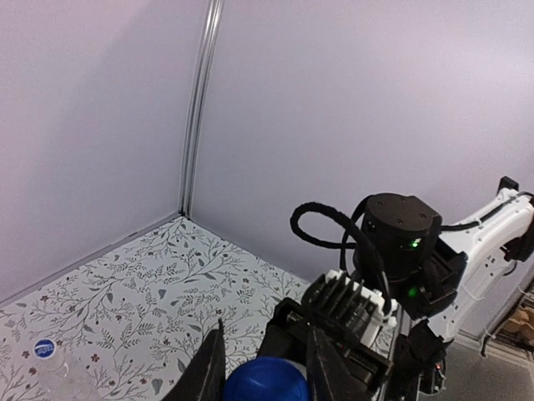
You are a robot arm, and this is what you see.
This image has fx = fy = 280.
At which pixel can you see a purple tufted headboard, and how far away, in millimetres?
I can't find the purple tufted headboard in this picture.

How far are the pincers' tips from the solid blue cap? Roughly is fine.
18 millimeters.

